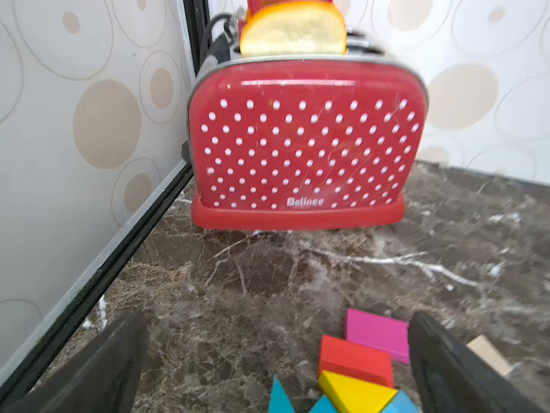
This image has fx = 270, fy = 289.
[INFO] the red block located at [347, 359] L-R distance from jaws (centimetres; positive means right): +6
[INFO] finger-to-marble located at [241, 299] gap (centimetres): 20
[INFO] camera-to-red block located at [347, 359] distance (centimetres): 23
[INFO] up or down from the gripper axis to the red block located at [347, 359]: down
